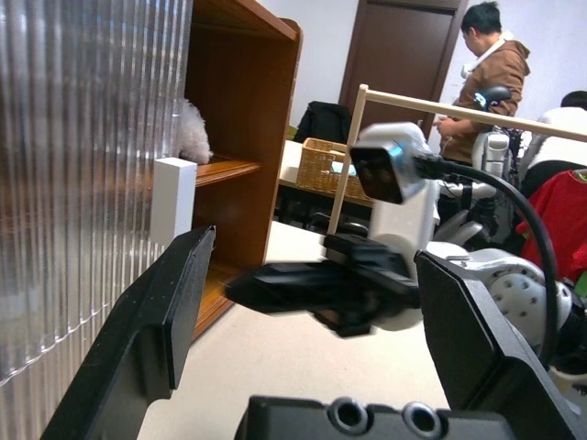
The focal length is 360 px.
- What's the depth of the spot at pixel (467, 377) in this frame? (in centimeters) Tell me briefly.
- In camera coordinates, the spot at pixel (467, 377) has a depth of 8.0 centimeters.
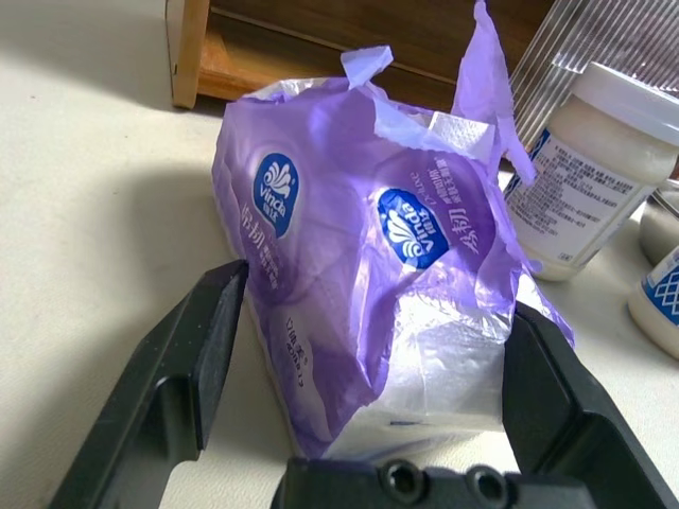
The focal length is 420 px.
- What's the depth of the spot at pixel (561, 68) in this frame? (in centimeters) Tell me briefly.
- In camera coordinates, the spot at pixel (561, 68) has a depth of 28.6 centimeters.
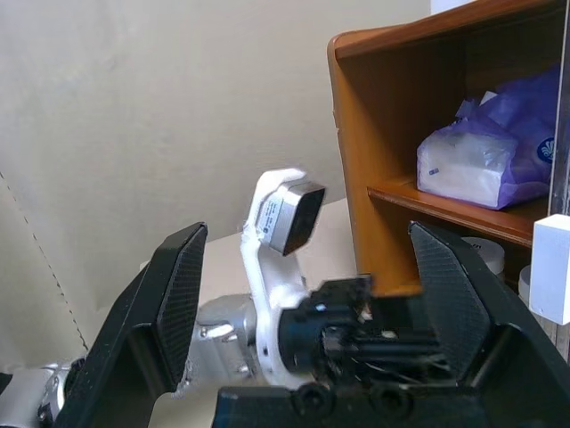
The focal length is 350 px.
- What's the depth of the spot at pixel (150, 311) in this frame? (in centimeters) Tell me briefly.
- In camera coordinates, the spot at pixel (150, 311) has a depth of 7.1 centimeters.
